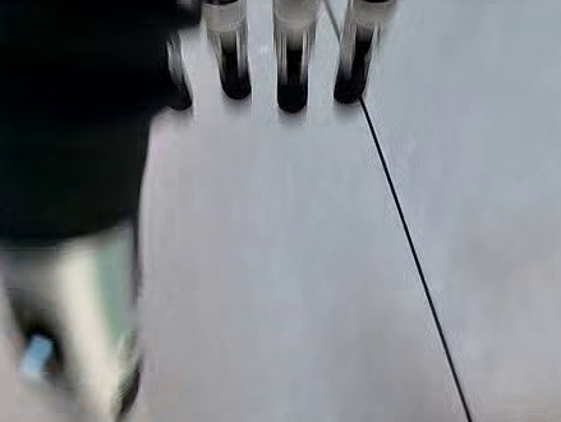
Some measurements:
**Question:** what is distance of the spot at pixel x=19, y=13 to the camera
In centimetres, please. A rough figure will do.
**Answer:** The spot at pixel x=19, y=13 sits about 10 cm away.

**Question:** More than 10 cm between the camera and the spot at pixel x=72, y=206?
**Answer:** Yes.

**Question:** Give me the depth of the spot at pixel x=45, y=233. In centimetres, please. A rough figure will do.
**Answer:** It's 15 cm away.

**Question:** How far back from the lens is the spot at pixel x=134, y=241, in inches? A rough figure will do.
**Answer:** The depth is 7 in.

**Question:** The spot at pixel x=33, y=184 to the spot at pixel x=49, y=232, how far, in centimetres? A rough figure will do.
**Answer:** 2 cm or so.

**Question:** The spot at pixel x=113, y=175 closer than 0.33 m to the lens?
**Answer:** Yes.

